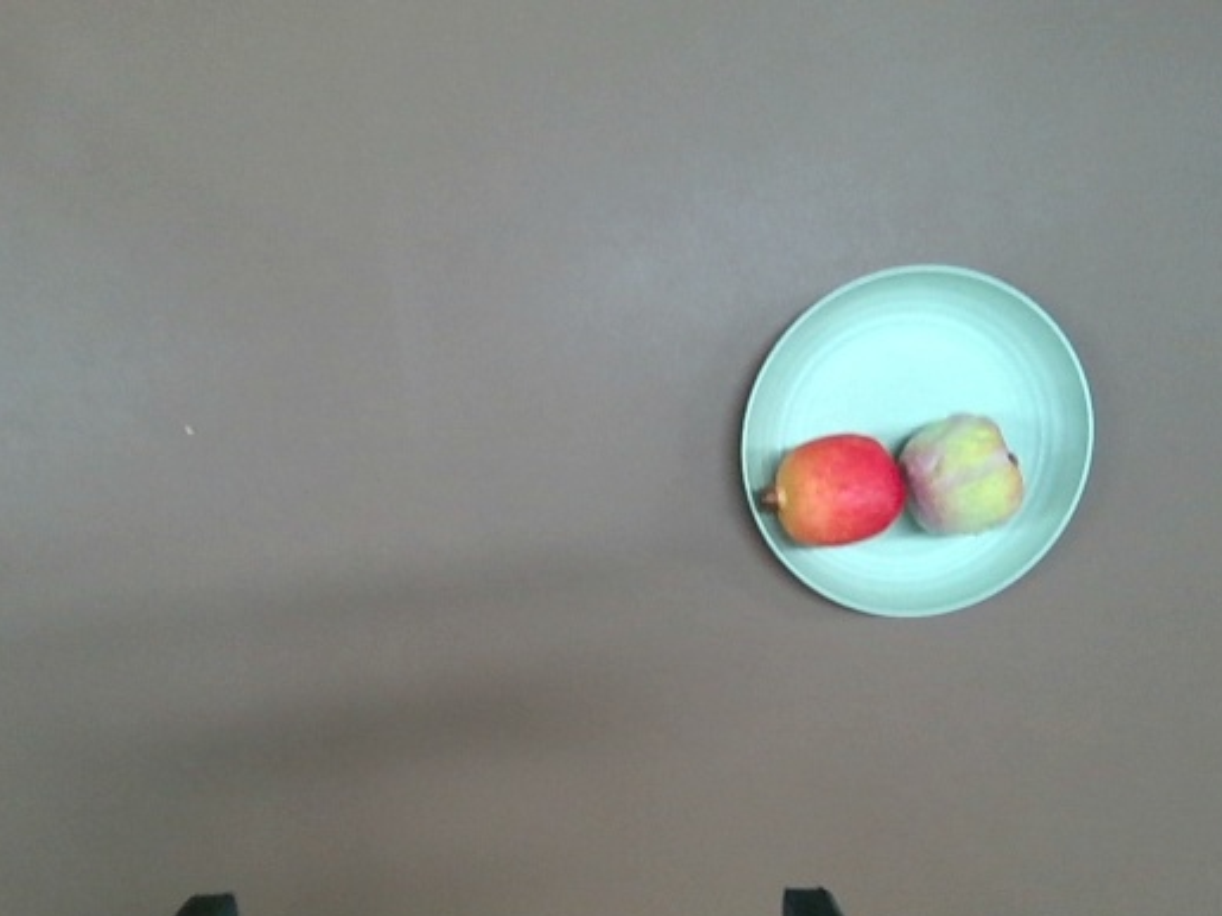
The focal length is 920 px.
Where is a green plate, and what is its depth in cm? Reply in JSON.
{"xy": [912, 345], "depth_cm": 59.5}
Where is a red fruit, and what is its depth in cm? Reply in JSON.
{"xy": [838, 487], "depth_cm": 55.2}
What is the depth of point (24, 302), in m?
0.628
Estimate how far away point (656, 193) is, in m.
0.589
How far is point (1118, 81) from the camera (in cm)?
55.9
